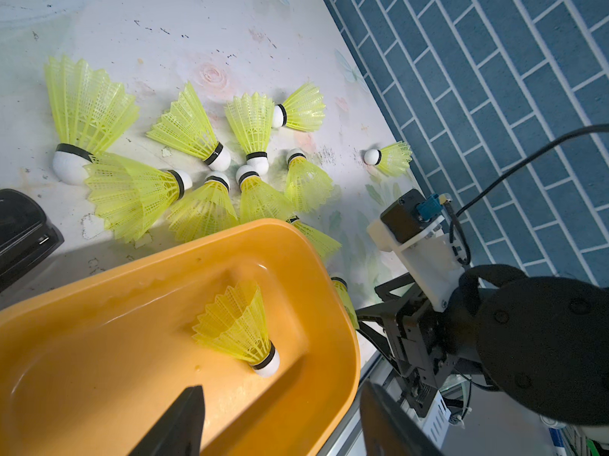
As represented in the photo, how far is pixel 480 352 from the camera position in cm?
13.3

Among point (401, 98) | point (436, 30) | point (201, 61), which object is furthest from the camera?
point (401, 98)

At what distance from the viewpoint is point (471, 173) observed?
0.597m

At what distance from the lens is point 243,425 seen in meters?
0.204

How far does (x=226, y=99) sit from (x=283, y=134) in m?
0.090

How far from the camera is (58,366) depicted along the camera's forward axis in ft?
0.487

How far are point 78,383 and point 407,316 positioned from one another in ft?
0.821

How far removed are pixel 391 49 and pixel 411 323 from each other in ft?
2.015

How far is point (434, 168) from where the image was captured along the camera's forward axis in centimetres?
63.9

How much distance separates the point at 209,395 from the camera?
0.647 ft

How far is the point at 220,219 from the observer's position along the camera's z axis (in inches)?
9.27

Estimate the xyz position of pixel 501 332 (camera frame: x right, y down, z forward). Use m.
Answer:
(0.094, 0.047, 0.129)

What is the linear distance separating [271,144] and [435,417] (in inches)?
16.68

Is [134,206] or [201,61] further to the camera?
[201,61]

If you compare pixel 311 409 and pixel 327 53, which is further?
pixel 327 53

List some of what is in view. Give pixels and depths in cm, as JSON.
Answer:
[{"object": "storage box", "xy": [123, 277], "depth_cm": 13.9}]

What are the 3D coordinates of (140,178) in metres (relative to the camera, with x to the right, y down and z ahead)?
(-0.119, -0.033, 0.176)

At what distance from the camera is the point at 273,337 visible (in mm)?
250
